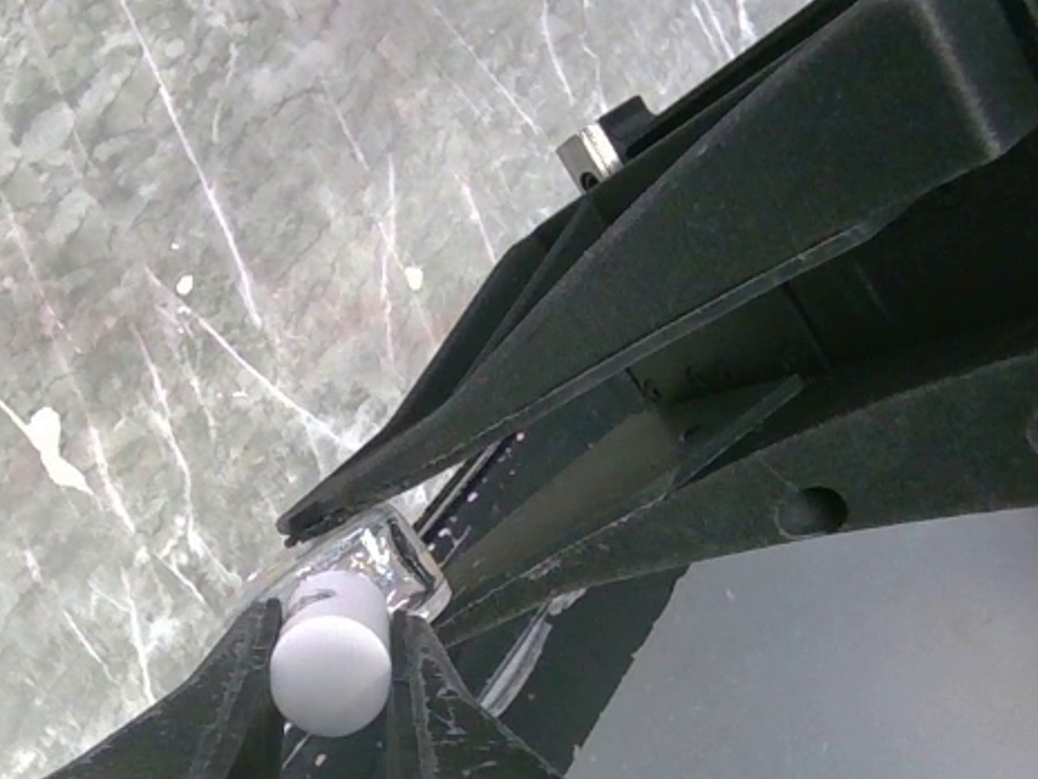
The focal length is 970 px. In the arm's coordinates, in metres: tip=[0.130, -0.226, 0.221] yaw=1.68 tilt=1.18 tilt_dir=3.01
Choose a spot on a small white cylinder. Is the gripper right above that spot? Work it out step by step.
Small white cylinder: pixel (329, 665)
Going straight down, the gripper lands at: (50, 681)
Offset right in the picture ≈ -0.016 m (measured in the arm's xy plane; from this camera angle, the point appears right of the landing spot)
Offset up in the picture ≈ -0.008 m
Picture right, in the arm's axes = (cos(yaw), sin(yaw)) = (cos(1.68), sin(1.68)) = (-0.109, 0.994)
Picture up, in the arm's axes = (-sin(yaw), cos(yaw)) = (-0.994, -0.109)
Move = offset right × picture right + offset up × picture up = -0.016 × (-0.109, 0.994) + (-0.008) × (-0.994, -0.109) = (0.010, -0.015) m
Target = tip + move = (0.130, -0.226) + (0.010, -0.015) = (0.140, -0.241) m
Length of the move = √(0.010² + (-0.015)²) = 0.018 m
Lined up (within 0.02 m)? 0.018 < 0.02, so yes
